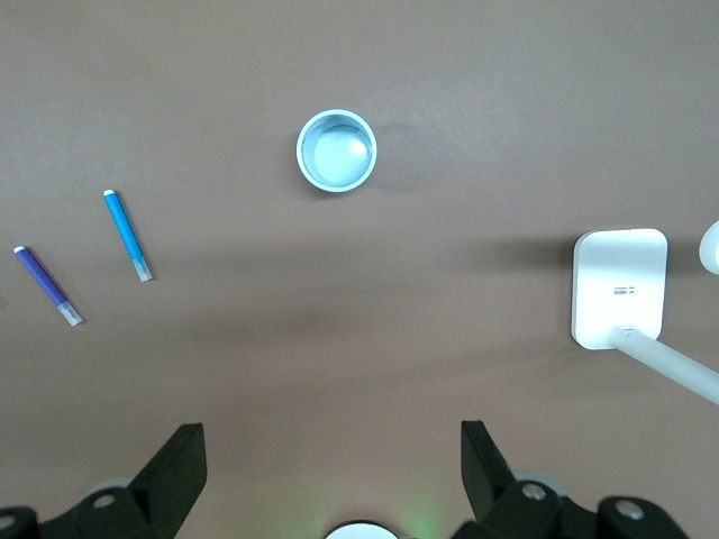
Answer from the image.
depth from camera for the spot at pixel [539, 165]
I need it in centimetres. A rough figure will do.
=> 57 centimetres
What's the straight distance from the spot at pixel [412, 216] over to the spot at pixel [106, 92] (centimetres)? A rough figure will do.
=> 44 centimetres
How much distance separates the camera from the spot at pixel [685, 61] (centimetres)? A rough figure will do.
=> 54 centimetres
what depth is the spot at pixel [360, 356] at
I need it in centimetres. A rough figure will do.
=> 64 centimetres
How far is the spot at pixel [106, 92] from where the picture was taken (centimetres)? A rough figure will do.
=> 57 centimetres
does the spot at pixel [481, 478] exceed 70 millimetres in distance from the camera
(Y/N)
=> Y
